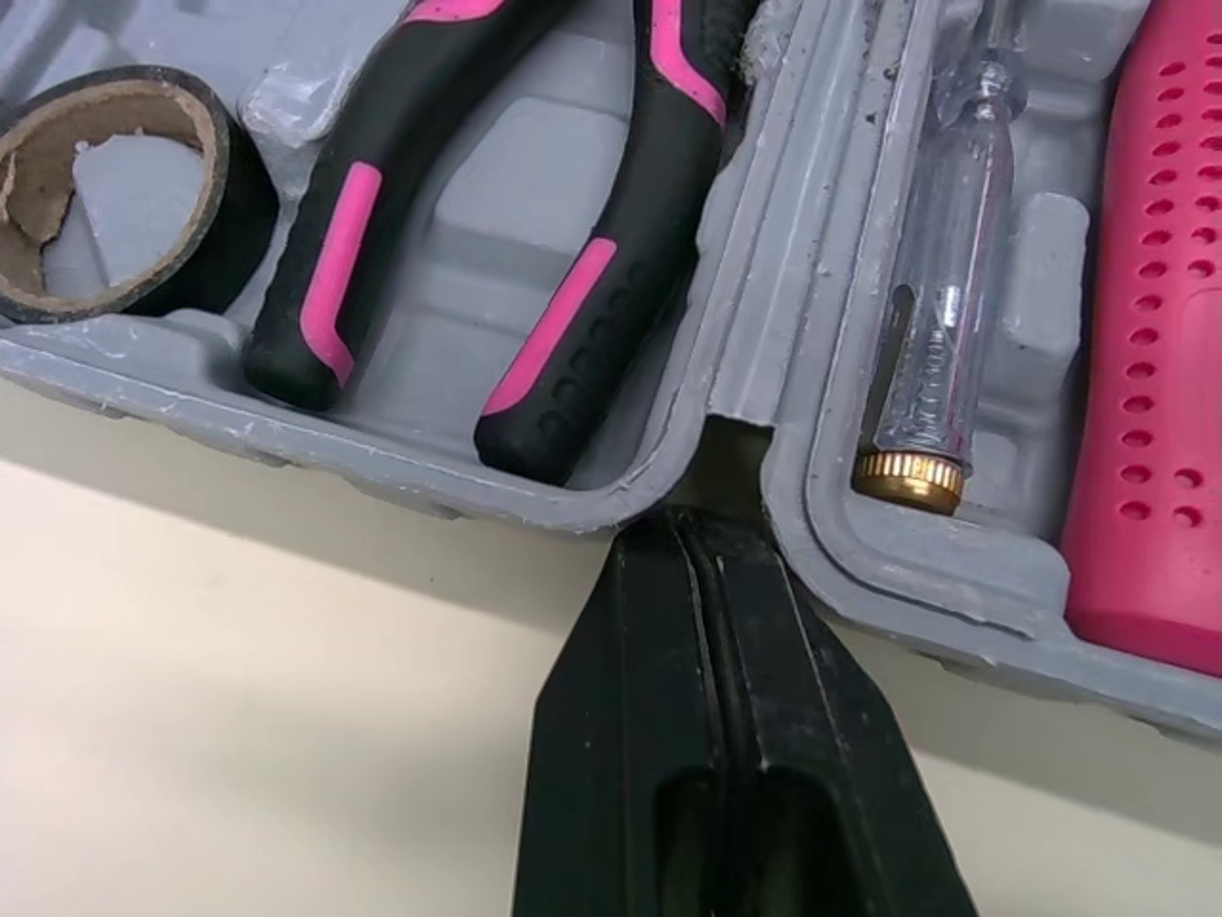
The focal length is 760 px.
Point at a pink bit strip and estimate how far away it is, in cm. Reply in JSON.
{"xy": [592, 262], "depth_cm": 9.5}
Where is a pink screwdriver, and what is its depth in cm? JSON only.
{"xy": [1142, 530], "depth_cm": 8.4}
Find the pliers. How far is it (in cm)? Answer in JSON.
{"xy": [451, 48], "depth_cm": 11.0}
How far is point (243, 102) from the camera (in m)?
0.110
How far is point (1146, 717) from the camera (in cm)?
7.7
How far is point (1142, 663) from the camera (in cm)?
7.7
